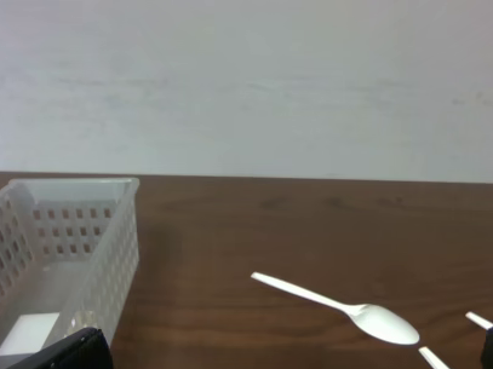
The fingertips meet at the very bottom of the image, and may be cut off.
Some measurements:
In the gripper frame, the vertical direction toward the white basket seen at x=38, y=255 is down.
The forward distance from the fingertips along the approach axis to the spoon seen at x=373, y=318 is 8.3 inches.
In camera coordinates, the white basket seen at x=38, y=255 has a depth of 15.7 inches.
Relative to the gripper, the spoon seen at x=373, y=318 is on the right.
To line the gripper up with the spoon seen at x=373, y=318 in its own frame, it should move 3.0 inches right and 6.2 inches down.
